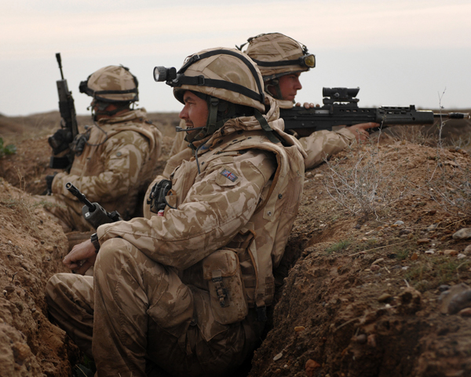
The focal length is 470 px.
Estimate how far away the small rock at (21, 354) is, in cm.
252.0
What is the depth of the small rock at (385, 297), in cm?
214.3
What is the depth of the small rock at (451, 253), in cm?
237.9
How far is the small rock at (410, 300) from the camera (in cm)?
202.7
